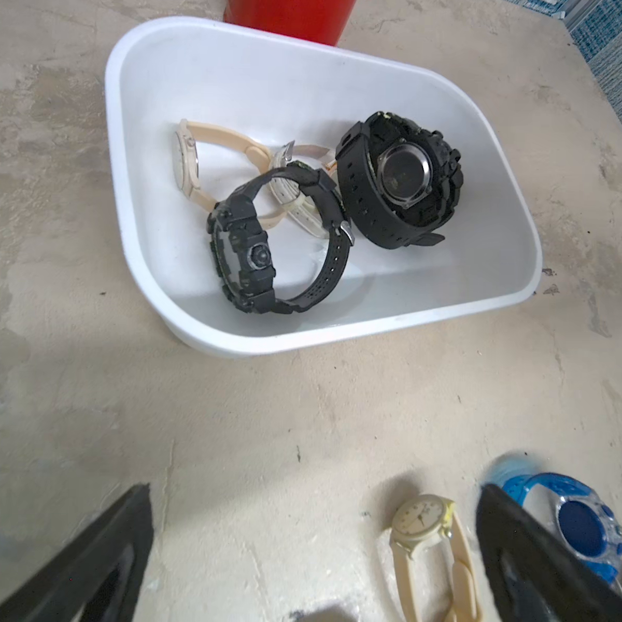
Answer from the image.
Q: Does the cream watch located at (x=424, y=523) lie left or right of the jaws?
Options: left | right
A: right
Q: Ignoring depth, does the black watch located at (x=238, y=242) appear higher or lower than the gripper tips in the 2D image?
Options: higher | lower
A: higher
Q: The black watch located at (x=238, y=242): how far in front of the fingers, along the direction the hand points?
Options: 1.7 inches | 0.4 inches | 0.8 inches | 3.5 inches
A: 3.5 inches
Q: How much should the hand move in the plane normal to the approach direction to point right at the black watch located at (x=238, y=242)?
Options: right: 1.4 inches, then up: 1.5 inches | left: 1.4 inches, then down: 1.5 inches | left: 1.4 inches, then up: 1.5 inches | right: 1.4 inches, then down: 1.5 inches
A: left: 1.4 inches, then up: 1.5 inches
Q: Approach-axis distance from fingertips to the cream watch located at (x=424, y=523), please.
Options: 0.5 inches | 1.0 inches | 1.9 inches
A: 1.9 inches
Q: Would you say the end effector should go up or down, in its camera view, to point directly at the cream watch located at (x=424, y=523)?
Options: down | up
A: down
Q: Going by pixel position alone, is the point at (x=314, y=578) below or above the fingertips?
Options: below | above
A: below
